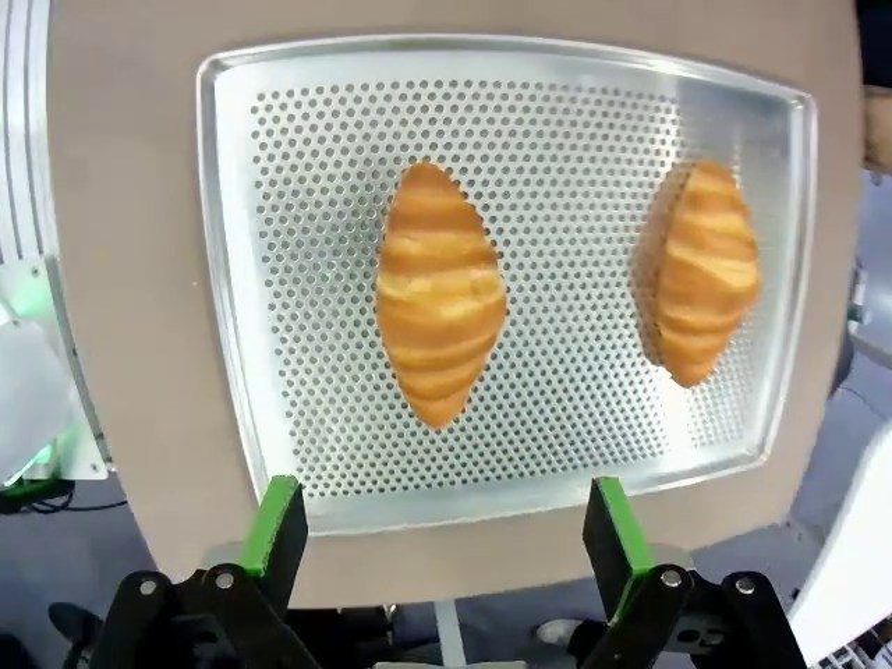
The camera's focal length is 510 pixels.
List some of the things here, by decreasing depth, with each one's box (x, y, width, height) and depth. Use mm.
1. perforated metal tray: [198, 35, 617, 497], 274 mm
2. golden brown bread roll: [655, 162, 106, 225], 265 mm
3. golden brown bread roll: [376, 163, 130, 266], 245 mm

